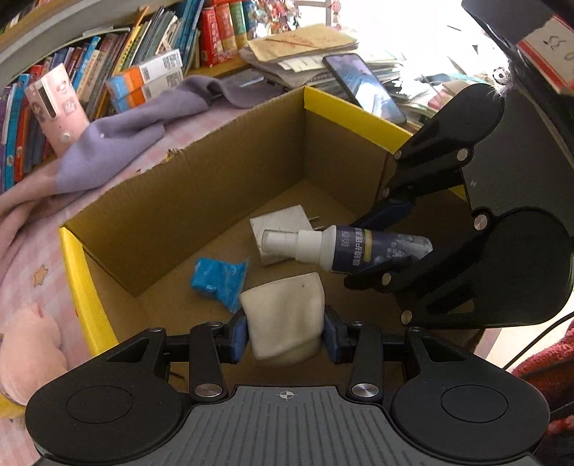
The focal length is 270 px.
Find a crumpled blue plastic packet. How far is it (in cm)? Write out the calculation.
Pixel: (219, 281)
Endpoints: (191, 278), (243, 288)
Apparent size = sqrt((243 - 191)^2 + (288 - 278)^2) = 53 px
Actual size: about 4.5 cm
Depth = focal length * actual size / apparent size = 270 * 4.5 / 53 = 22.9 cm
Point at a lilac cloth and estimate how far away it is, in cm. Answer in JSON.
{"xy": [118, 151], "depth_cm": 32.6}
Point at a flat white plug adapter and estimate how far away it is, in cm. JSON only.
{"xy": [285, 218], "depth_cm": 24.2}
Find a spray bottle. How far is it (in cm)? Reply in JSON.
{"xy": [344, 247], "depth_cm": 16.8}
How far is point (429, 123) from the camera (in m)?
0.136
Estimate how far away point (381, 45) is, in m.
0.424
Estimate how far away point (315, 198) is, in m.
0.289
